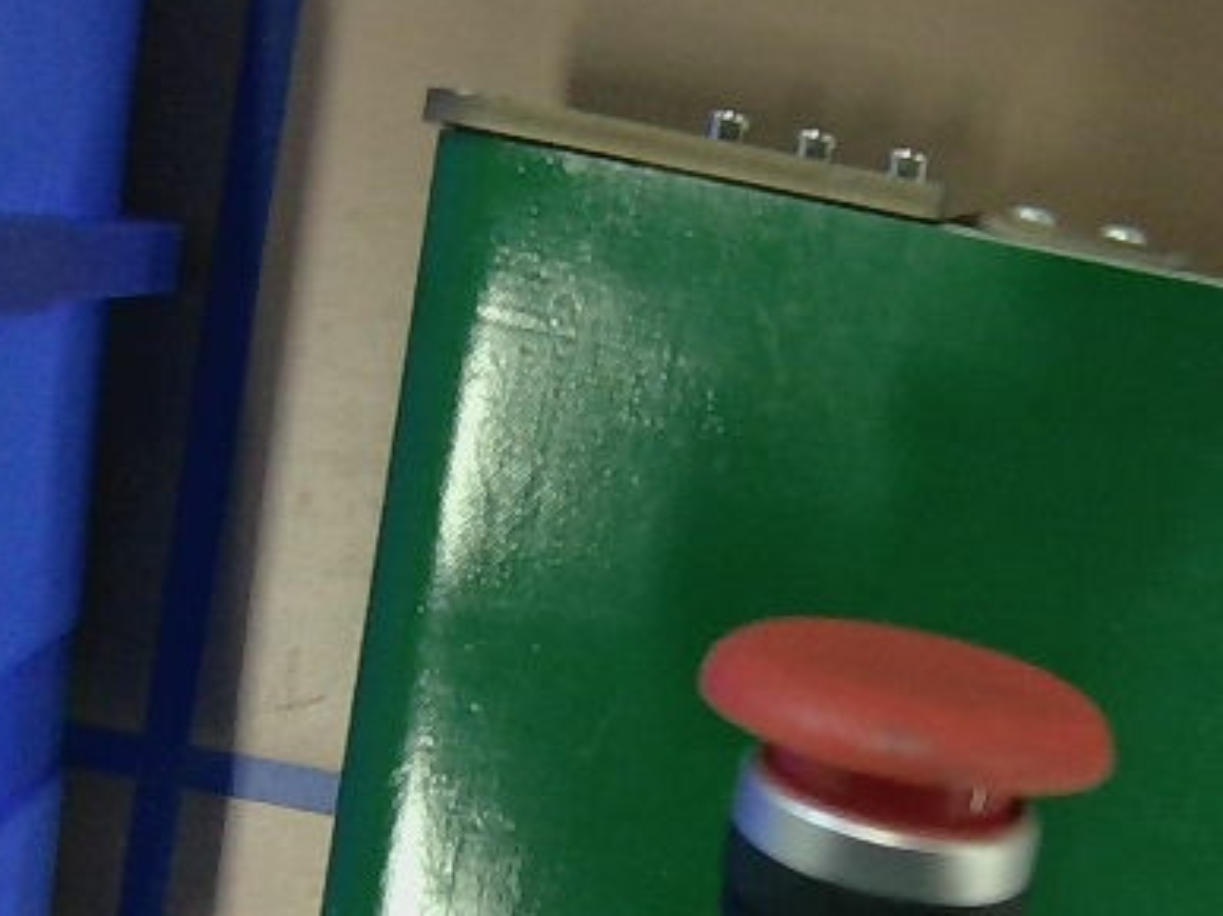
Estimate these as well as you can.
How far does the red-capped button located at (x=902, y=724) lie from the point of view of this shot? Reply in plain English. The red-capped button located at (x=902, y=724) appears at a camera distance of 5.7 inches.
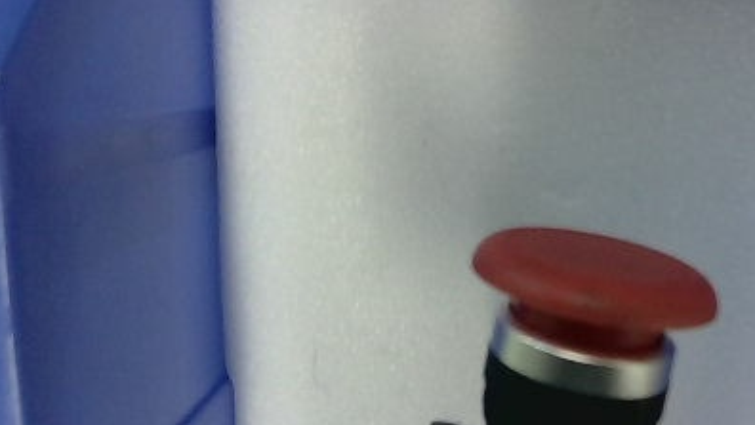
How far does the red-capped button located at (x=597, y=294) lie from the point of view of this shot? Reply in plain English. The red-capped button located at (x=597, y=294) appears at a camera distance of 5.8 inches.
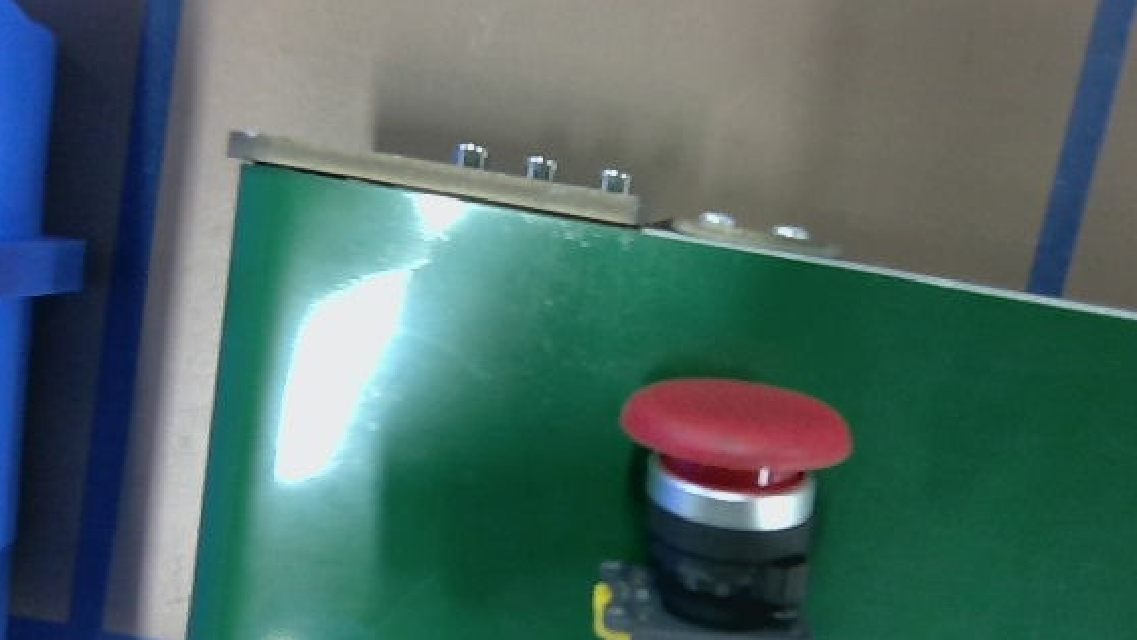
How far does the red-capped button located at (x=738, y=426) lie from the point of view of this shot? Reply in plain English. The red-capped button located at (x=738, y=426) appears at a camera distance of 6.8 inches.
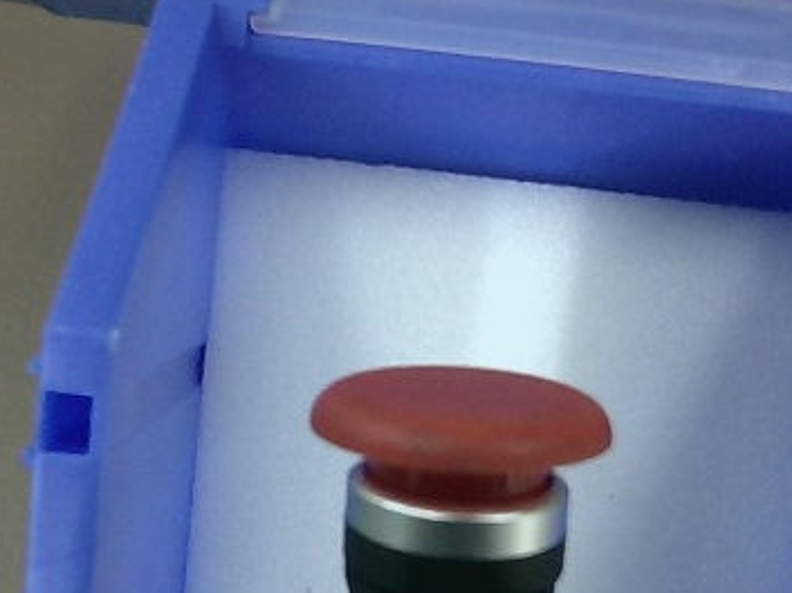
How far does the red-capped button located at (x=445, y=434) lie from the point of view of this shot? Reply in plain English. The red-capped button located at (x=445, y=434) appears at a camera distance of 5.4 inches.
